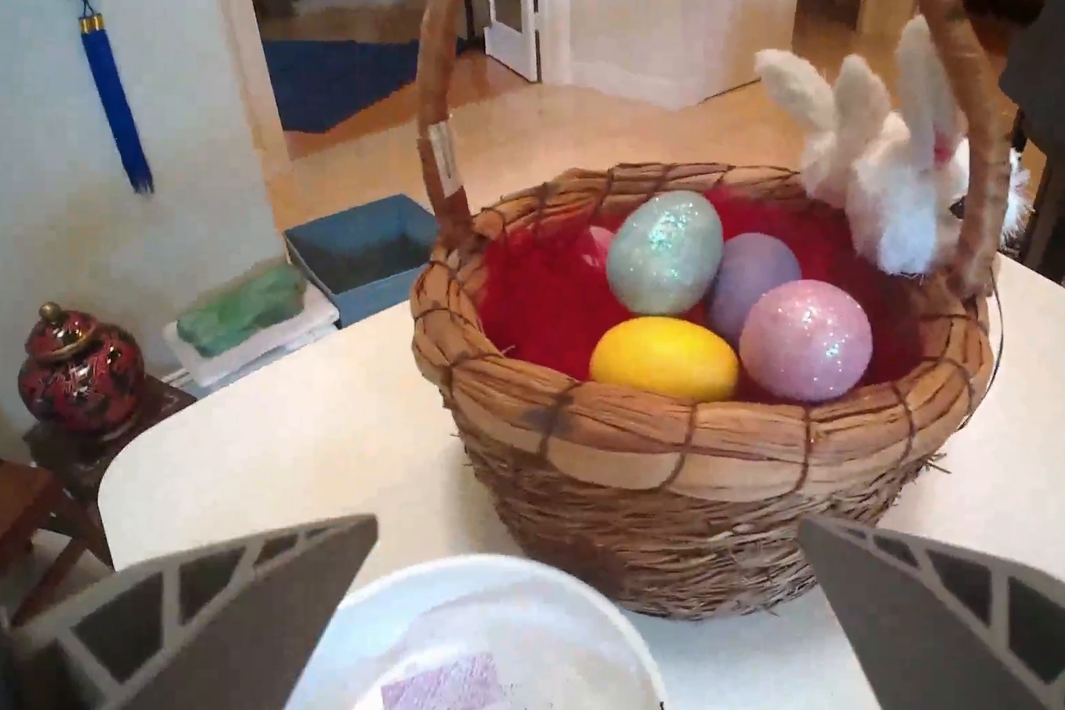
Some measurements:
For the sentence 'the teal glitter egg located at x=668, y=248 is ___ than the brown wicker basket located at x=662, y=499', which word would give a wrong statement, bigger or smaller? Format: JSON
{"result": "bigger"}
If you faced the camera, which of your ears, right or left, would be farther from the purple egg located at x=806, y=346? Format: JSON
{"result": "right"}
